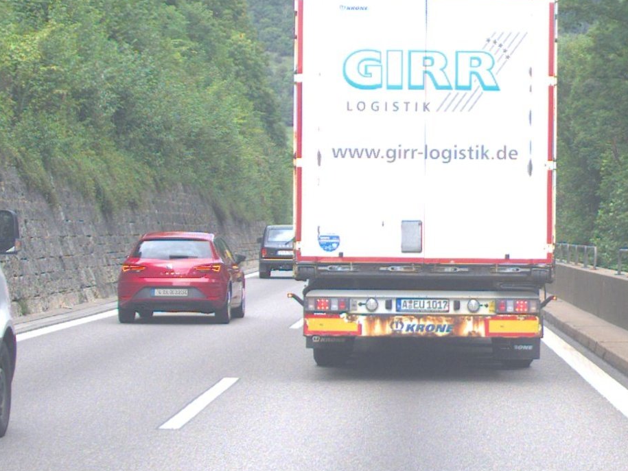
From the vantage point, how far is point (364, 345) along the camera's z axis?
24625mm

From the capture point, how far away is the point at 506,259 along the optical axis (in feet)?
72.4

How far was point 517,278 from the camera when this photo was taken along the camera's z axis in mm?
22113

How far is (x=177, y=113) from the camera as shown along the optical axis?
6236cm

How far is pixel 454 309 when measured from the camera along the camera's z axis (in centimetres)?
2250

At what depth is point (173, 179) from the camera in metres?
60.7

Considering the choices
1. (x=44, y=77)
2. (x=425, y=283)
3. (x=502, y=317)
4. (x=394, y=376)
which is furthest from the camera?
(x=44, y=77)

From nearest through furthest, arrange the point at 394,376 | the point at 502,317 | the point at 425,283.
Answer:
the point at 502,317
the point at 394,376
the point at 425,283

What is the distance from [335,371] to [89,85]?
23.7m

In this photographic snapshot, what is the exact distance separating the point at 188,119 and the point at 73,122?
2070 centimetres

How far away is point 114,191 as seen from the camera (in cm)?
4967

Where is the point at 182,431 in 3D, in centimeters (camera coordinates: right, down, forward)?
(-97, 143, 1739)

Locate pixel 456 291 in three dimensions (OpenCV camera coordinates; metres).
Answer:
(1.56, 0.61, 25.77)

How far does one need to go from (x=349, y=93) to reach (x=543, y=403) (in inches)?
144

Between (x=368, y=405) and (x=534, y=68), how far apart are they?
4008mm

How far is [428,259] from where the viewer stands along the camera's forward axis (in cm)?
2205

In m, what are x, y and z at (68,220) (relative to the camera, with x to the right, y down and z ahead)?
(-4.44, -0.27, 42.96)

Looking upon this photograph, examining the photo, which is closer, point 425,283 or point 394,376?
point 394,376

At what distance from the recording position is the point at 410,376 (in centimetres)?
2391

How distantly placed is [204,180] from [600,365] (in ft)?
148

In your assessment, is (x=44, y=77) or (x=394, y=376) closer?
(x=394, y=376)

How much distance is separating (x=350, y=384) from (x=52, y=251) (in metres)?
18.6
